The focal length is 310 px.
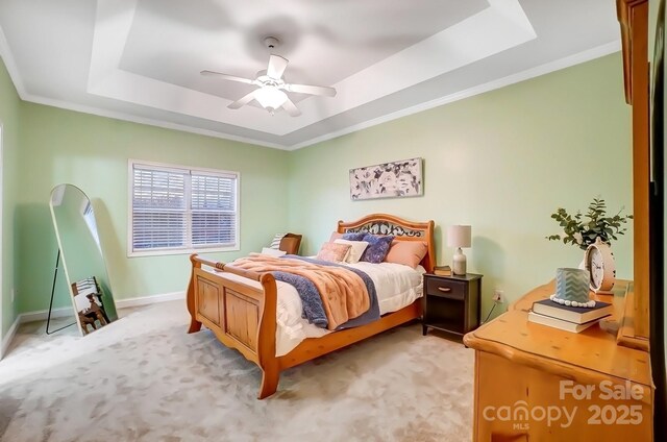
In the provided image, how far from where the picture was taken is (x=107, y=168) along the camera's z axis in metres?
4.14

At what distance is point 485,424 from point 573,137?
2892 millimetres

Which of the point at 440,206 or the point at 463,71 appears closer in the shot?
the point at 463,71

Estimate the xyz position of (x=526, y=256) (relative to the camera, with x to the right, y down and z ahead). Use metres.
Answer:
(1.90, 0.35, 3.04)

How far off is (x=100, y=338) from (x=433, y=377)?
3.27m

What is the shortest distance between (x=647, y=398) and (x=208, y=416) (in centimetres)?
210

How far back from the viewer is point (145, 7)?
251 cm

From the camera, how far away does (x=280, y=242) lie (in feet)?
18.1

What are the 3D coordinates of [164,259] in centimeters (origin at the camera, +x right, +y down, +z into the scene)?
(-252, 57, 459)

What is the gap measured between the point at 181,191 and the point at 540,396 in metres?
5.00

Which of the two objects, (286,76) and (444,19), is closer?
(444,19)

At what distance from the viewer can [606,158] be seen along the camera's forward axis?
2605 millimetres

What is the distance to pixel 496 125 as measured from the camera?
327 cm

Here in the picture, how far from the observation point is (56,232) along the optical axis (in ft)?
11.4

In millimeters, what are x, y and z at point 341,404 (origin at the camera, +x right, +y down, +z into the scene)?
(52, 1217, 2041)

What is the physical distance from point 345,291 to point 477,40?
2.50 metres

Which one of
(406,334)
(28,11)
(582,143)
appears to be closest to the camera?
(28,11)

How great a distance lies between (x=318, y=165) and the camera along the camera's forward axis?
5406mm

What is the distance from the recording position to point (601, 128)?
8.61 feet

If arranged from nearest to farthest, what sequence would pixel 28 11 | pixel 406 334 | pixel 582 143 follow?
pixel 28 11, pixel 582 143, pixel 406 334

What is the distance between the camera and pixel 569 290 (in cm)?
110

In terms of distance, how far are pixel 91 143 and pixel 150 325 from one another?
2.51 meters
